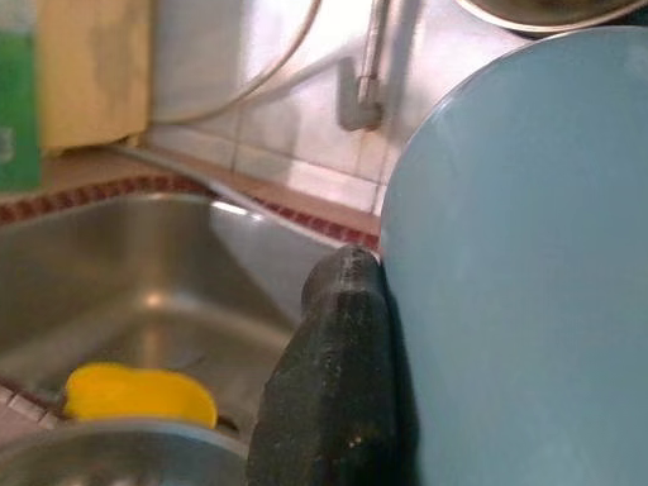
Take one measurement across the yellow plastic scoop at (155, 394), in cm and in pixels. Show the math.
Real span ≈ 10.7 cm
Endpoints: (66, 389), (212, 398)
Span in pixels = √((212 - 66)² + (398 - 389)²) = 146 px
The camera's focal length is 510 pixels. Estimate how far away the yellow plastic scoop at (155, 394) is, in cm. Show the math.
Distance = focal length × real span / span in pixels = 510 × 10.7 / 146 = 37.4 cm
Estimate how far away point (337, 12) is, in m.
0.541
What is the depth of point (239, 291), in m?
0.573
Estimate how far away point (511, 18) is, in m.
0.450
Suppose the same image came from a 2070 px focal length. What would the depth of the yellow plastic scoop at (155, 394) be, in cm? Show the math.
Distance = focal length × real span / span in pixels = 2070 × 10.7 / 146 = 151.7 cm
